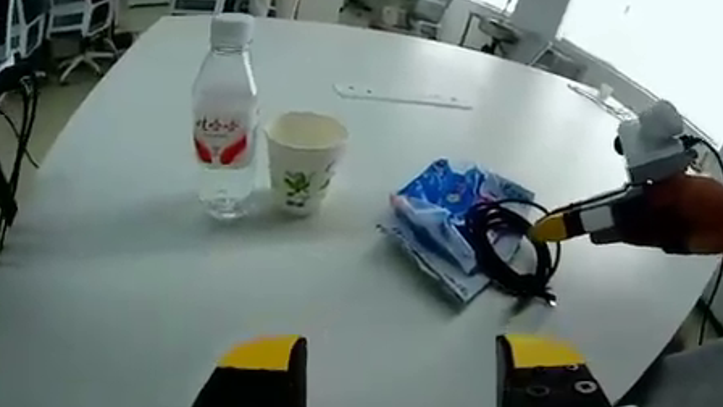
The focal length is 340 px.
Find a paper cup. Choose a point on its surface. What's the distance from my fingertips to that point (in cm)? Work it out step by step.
Where the fingertips would meet: at (395, 321), depth ≈ 12.4 cm
Paper cup: at (292, 180), depth ≈ 28.1 cm
Ahead = object depth - fingertip depth = 28.1 - 12.4 = 15.7 cm
Right of the fingertips ≈ -9.0 cm
Down from the fingertips ≈ -5.9 cm
Straight-line distance = √(ahead² + right² + down²) = √(15.7² + (-9.0)² + (-5.9)²) = 19.0 cm
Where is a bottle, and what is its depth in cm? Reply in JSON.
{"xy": [225, 102], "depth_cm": 21.5}
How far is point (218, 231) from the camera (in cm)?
26.4
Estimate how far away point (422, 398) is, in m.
0.203
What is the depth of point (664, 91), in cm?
188.9
